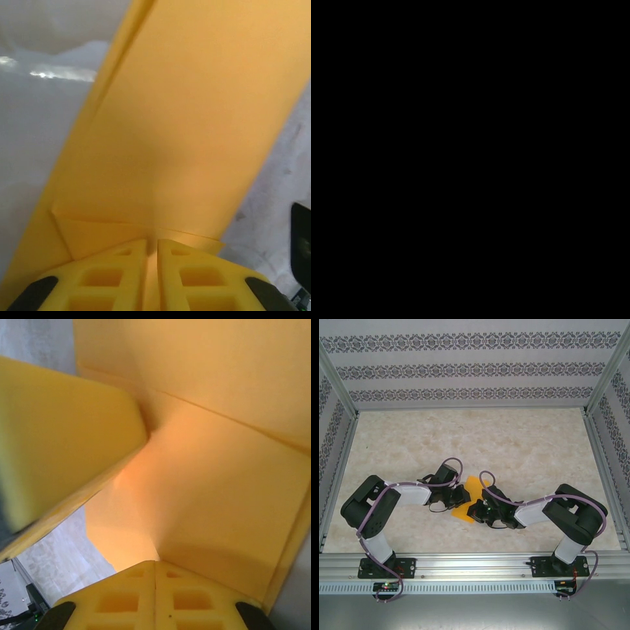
distance, fingertips to the paper located at [193, 129]: 4.6 cm
